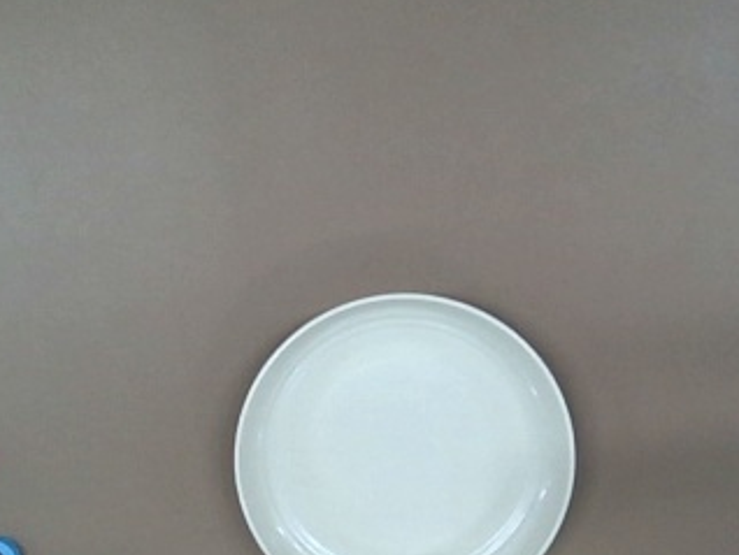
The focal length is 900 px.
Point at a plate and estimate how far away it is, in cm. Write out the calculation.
Pixel: (405, 430)
Endpoints: (235, 459), (572, 459)
Span in the image = 572 - 235 = 337 px
Real span ~ 19.7 cm
Distance = focal length * real span / span in the image = 900 * 19.7 / 337 = 52.6 cm
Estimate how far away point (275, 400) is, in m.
0.530
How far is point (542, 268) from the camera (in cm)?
53.1
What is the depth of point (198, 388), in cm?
54.1
